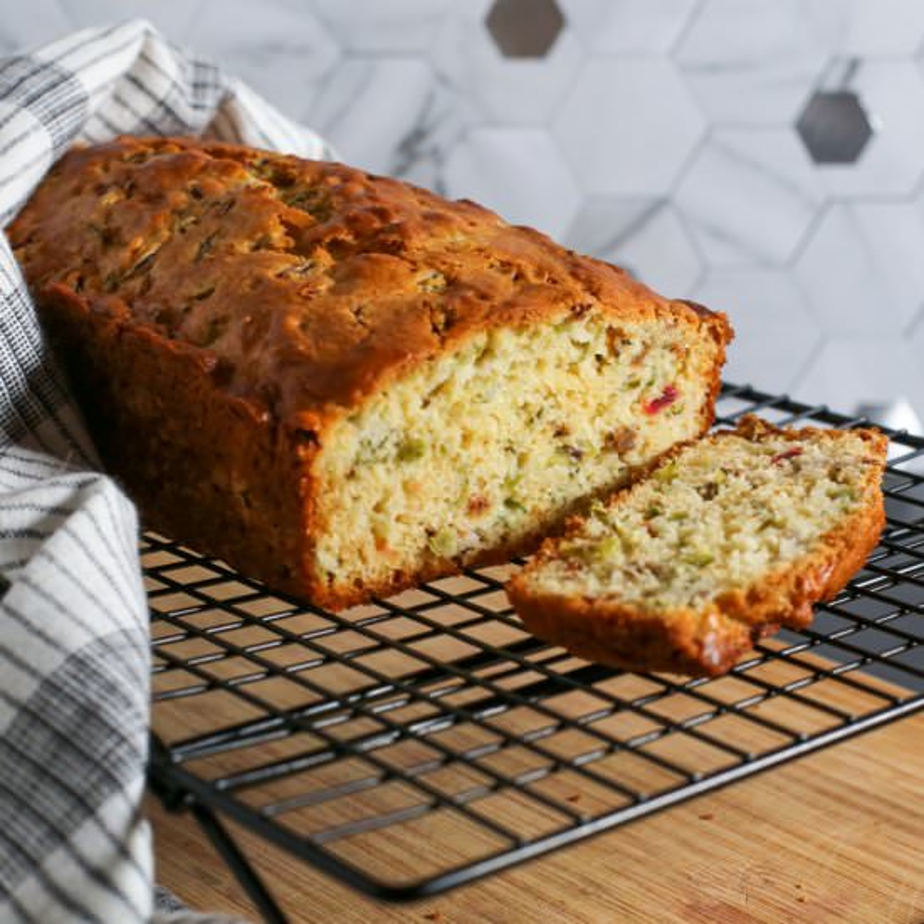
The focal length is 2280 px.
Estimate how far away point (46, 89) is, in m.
0.67
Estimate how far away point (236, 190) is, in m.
0.63
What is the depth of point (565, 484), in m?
0.59
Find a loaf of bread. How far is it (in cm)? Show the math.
Pixel: (346, 360)
Edges: (29, 279), (699, 430)
Apparent size = √((699 − 29)² + (430 − 279)²) = 687 px
Physical size ≈ 17.5 cm
Depth = focal length × physical size / apparent size = 2280 × 17.5 / 687 = 58.1 cm
